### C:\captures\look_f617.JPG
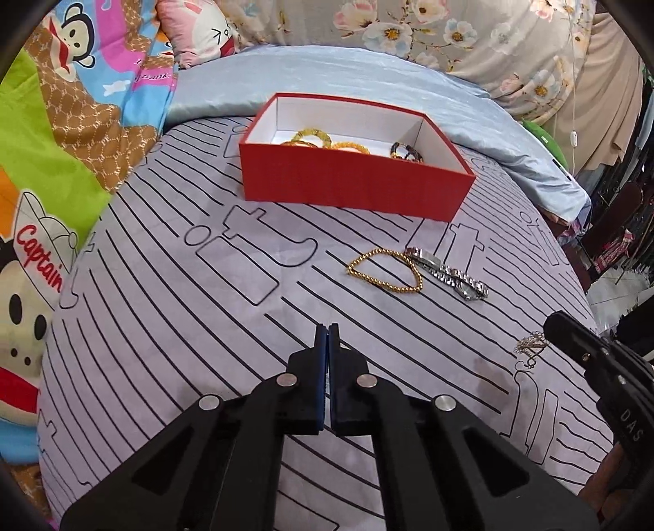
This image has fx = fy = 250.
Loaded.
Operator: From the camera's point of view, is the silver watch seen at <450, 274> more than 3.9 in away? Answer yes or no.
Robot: yes
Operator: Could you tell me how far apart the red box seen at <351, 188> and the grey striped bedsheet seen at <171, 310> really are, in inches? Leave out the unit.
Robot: 7.4
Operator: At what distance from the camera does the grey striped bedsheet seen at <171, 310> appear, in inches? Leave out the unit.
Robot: 6.4
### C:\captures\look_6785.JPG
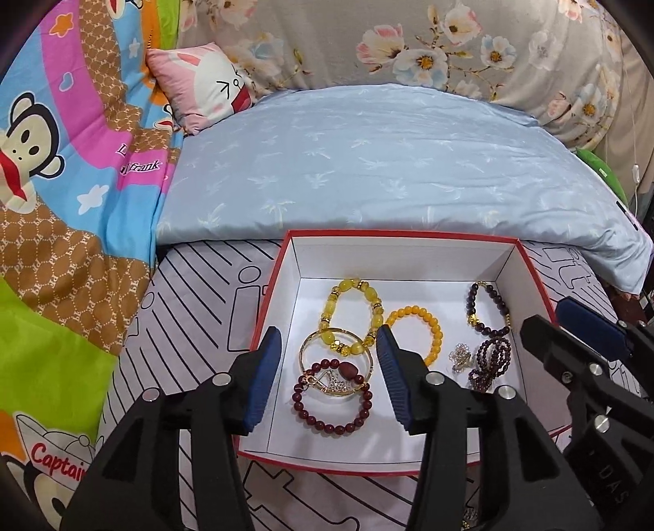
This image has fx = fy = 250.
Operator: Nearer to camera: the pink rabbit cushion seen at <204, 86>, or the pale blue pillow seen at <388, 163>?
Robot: pale blue pillow
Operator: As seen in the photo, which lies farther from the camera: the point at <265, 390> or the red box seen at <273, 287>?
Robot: red box seen at <273, 287>
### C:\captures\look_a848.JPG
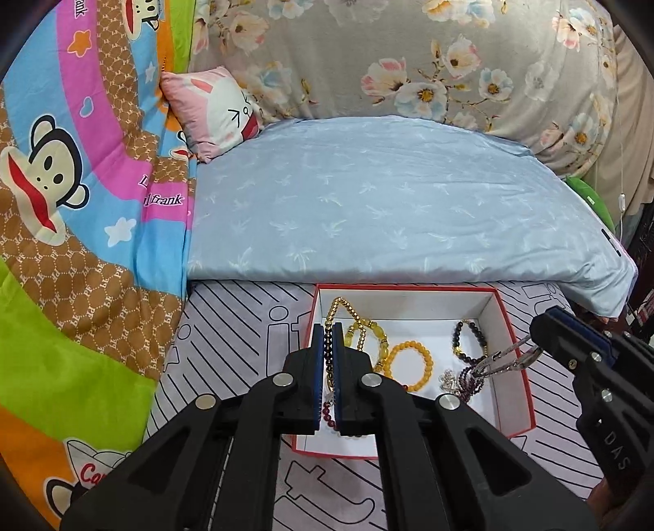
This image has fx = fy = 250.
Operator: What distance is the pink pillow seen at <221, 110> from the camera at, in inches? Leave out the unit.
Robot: 25.4
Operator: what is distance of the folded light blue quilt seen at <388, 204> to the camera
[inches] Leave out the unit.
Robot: 17.9
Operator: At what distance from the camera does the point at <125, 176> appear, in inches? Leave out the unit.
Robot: 14.4
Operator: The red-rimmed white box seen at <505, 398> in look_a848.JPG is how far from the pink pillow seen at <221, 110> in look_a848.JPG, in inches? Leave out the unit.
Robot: 37.5
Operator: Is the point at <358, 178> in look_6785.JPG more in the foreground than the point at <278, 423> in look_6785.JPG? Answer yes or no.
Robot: no
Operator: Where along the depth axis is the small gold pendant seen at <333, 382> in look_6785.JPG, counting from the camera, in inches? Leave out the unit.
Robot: 7.3
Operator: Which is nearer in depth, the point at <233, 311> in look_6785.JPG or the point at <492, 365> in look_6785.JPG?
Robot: point at <492, 365> in look_6785.JPG
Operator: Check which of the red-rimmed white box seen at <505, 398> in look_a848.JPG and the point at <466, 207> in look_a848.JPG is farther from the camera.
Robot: point at <466, 207> in look_a848.JPG
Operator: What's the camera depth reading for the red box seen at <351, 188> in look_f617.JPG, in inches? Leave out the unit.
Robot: 9.0
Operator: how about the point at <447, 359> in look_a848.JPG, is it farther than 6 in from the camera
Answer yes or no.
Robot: yes
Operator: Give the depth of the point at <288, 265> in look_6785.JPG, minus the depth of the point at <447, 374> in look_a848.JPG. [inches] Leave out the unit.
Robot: -1.4
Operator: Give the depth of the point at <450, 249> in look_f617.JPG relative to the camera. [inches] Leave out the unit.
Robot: 9.3
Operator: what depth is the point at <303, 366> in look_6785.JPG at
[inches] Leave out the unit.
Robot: 7.8
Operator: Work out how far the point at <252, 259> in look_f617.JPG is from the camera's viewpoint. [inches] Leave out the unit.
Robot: 7.9
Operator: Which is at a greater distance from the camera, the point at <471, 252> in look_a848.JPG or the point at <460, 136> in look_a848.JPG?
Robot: point at <460, 136> in look_a848.JPG
